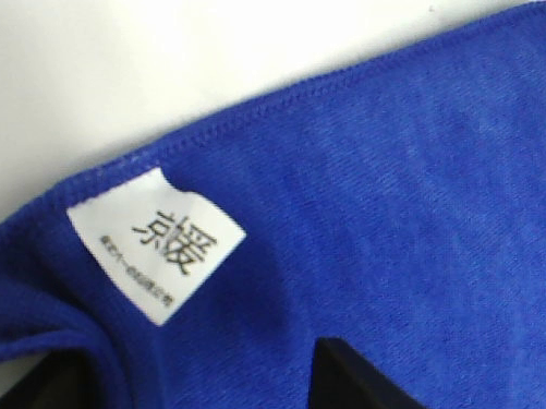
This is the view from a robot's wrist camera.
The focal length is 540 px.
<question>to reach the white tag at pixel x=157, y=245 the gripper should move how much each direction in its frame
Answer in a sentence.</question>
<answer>Head 9mm to the left, 29mm up and 9mm forward.</answer>
